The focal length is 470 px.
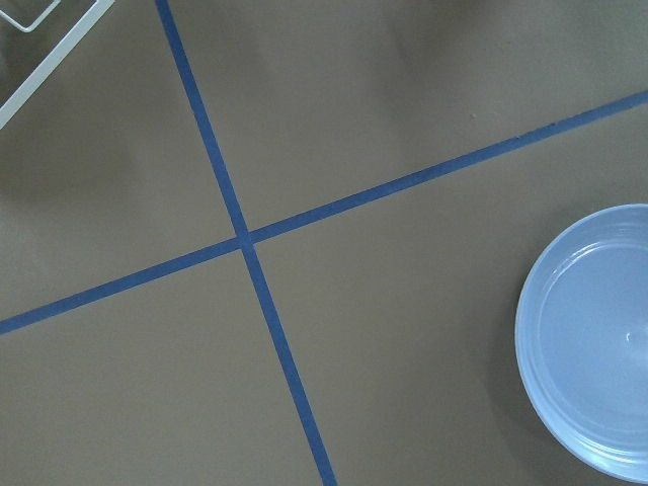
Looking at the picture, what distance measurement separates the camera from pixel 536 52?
1.266ft

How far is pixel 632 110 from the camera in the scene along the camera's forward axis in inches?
15.06

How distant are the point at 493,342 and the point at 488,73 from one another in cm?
21.6

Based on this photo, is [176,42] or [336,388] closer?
[336,388]

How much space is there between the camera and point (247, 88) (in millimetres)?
378

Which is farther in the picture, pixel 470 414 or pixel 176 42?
pixel 176 42

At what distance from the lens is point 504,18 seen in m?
0.388

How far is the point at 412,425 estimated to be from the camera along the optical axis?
352mm

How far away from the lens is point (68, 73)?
37.5cm

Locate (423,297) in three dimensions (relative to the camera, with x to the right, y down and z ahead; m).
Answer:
(0.076, 0.040, 0.362)

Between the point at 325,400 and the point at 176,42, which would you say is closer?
the point at 325,400

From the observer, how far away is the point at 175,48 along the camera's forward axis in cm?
38.0

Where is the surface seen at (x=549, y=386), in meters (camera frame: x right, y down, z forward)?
(0.170, 0.106, 0.355)

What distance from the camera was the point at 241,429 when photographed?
34.9 cm

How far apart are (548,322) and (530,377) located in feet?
0.145

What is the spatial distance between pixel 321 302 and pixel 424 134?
0.157 metres

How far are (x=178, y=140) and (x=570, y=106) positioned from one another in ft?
1.037

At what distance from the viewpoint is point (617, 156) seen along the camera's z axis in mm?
378

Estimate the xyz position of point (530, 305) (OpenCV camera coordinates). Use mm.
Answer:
(157, 45, 359)

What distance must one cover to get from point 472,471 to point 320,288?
17.6cm

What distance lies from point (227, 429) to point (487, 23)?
382 millimetres
